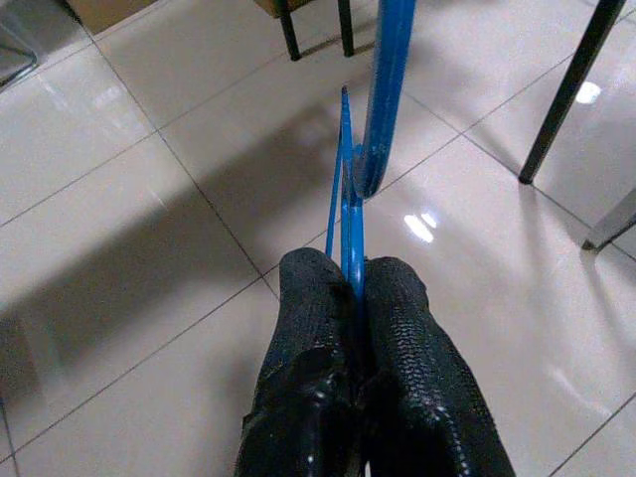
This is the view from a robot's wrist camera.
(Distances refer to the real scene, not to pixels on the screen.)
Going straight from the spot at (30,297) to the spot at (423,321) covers 42.2 in.
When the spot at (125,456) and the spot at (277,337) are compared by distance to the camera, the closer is the spot at (277,337).
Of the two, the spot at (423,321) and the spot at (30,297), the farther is the spot at (30,297).
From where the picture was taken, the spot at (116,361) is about 32.1 in away.
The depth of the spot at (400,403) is 2.3 in.
